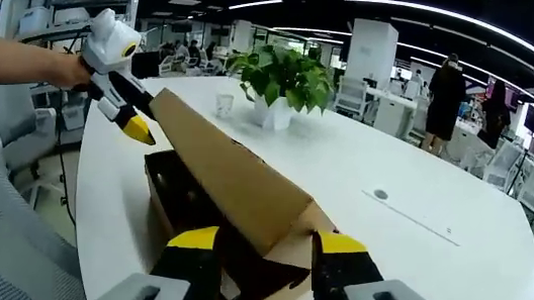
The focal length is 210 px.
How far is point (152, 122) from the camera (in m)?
0.67
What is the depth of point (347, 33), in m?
5.09
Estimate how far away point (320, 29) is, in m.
5.29
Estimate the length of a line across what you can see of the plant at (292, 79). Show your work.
Physical size ≈ 35.2 cm
Endpoints: (232, 67), (331, 88)
Apparent size = sqrt((331 - 232)^2 + (88 - 67)^2) = 101 px
